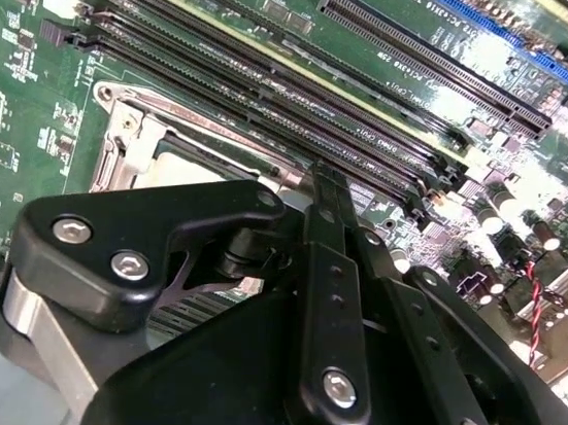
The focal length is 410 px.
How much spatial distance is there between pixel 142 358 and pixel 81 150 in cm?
13.4

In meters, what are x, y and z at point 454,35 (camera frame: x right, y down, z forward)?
(0.057, -0.060, 0.136)

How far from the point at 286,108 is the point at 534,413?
117 mm

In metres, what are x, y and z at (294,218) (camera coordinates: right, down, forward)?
(0.003, 0.002, 0.120)

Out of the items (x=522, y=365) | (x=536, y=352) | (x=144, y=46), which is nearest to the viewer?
(x=522, y=365)

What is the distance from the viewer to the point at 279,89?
0.485 feet

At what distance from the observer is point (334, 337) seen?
0.07 meters

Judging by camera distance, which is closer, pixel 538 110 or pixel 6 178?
pixel 538 110

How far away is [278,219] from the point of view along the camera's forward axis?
111 mm

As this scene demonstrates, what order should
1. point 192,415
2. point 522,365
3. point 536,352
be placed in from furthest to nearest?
point 536,352 > point 522,365 > point 192,415

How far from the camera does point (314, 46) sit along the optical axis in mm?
141

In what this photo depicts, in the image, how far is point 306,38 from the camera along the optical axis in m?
0.14

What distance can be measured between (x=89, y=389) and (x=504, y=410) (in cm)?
8.4

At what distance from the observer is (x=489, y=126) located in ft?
0.49

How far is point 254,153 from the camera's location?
162 millimetres

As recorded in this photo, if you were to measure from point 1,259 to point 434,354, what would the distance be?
0.653 feet

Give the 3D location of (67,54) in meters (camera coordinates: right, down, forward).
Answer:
(-0.080, -0.059, 0.151)

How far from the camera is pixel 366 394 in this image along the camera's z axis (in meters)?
0.07

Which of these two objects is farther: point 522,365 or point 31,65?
point 31,65

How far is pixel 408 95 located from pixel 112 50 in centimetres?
10.7

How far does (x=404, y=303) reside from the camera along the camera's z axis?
9.2 centimetres

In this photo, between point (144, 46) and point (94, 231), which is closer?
point (94, 231)

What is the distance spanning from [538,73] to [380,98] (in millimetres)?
55
